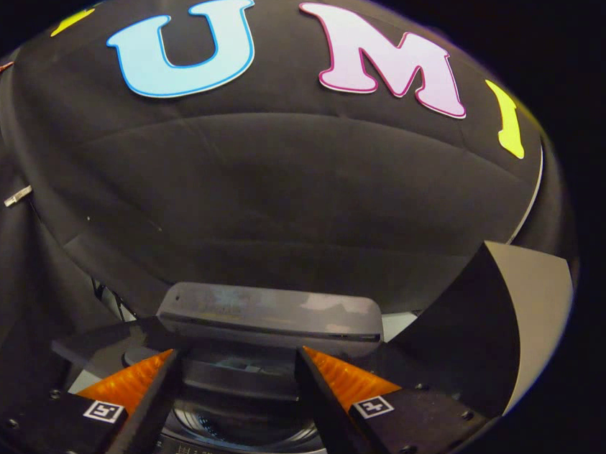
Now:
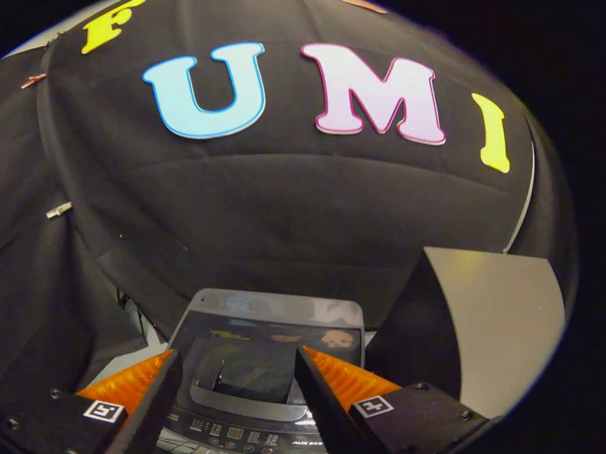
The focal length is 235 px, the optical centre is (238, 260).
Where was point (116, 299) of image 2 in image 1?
[92, 289]
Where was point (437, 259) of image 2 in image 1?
[499, 257]
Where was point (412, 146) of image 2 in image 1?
[431, 115]
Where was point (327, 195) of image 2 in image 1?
[331, 163]
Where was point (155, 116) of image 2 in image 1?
[118, 79]
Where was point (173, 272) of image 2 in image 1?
[148, 257]
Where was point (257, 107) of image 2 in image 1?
[244, 59]
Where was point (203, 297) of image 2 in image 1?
[178, 295]
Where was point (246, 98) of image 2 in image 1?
[229, 50]
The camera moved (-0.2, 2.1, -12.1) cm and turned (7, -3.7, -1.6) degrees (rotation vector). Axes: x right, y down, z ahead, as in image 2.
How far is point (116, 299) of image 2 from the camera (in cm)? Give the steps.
Same point in image 1: (92, 289)
Lens distortion: too large to triangulate
Depth ≈ 109.3 cm
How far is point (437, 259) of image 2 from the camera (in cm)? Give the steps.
Same point in image 1: (499, 257)
Lens distortion: too large to triangulate
Depth ≈ 21.6 cm
